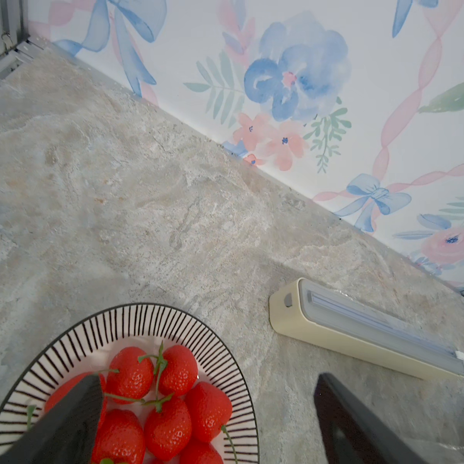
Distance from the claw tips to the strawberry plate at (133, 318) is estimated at 15.4cm.
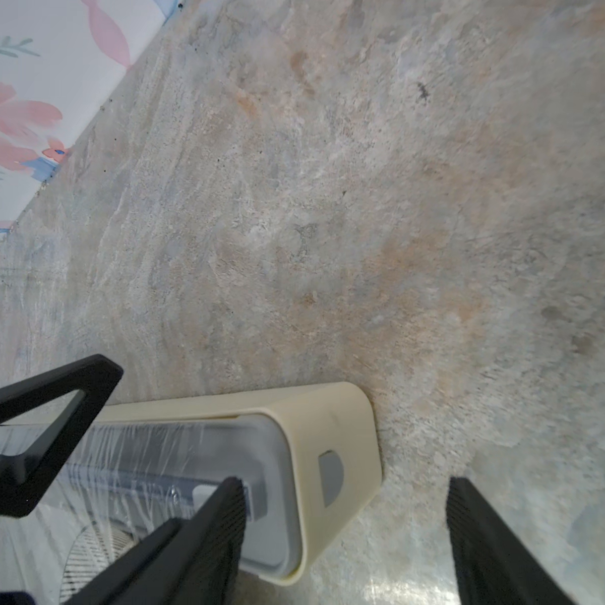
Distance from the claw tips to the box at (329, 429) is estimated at 3.3cm.
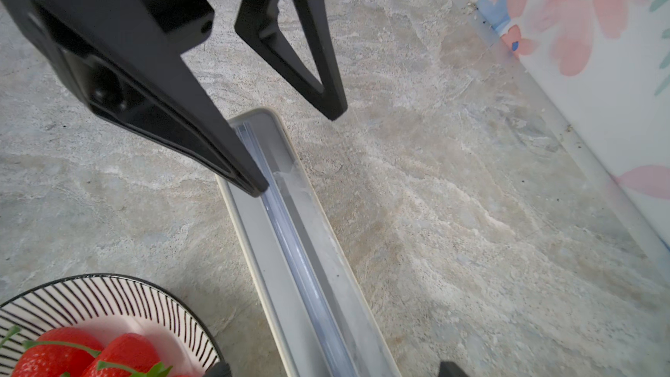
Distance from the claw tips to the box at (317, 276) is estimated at 5.3cm.
